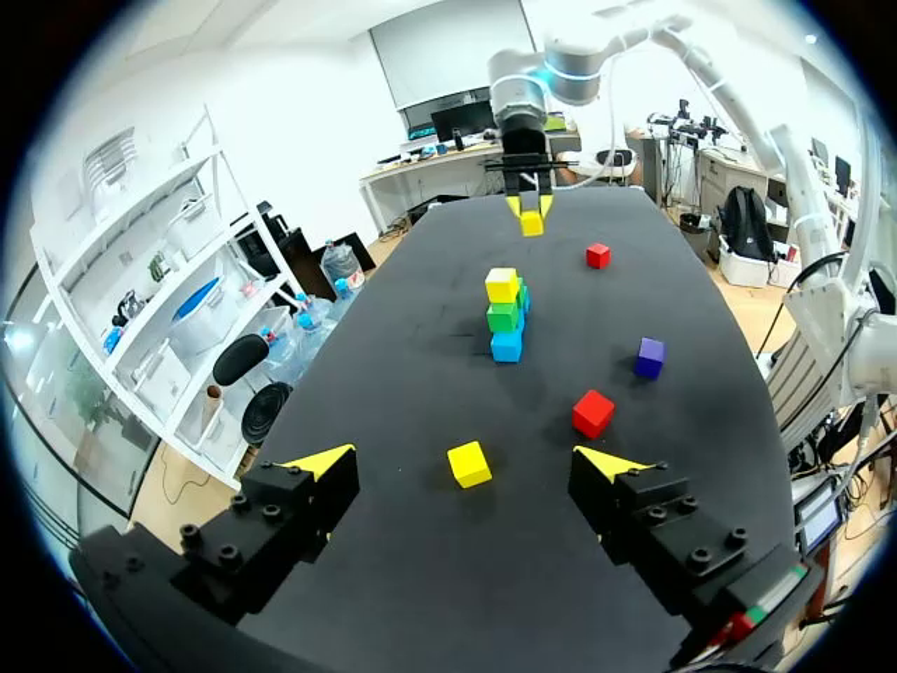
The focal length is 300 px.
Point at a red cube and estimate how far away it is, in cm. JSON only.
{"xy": [592, 412], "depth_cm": 25.0}
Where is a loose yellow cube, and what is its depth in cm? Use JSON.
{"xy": [470, 464], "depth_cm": 24.9}
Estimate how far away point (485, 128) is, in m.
2.448
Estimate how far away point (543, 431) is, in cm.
28.3
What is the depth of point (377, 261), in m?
2.584
